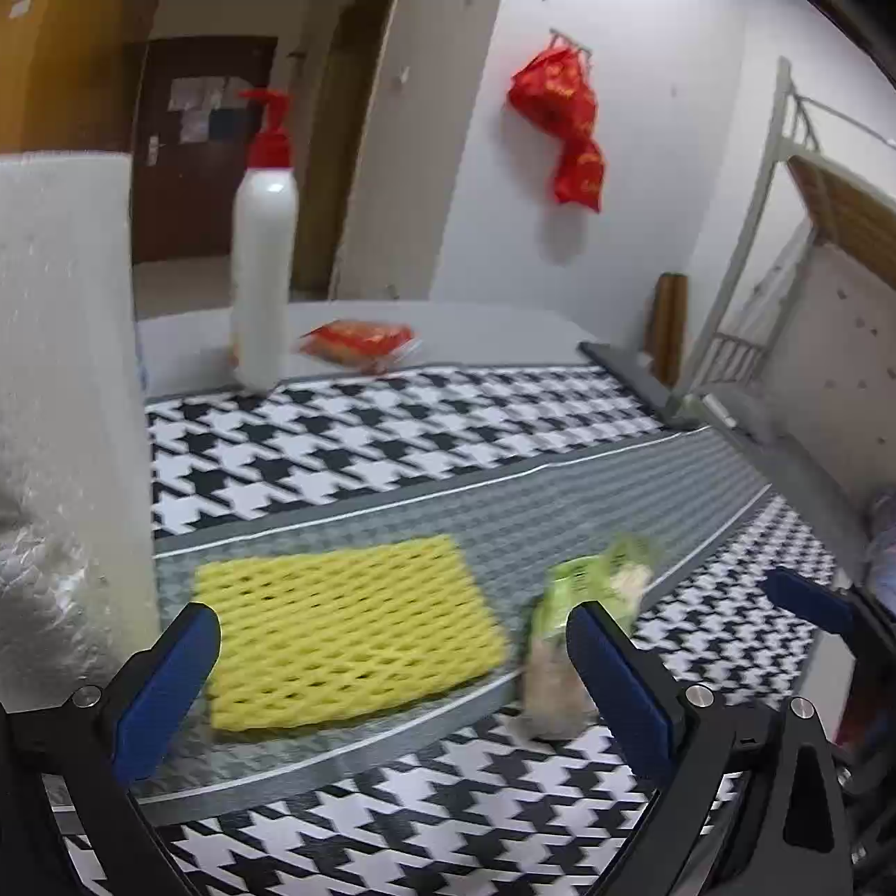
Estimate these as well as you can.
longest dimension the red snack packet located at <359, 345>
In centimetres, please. roughly 9.0 cm
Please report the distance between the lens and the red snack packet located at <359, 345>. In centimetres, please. roughly 31.0 cm
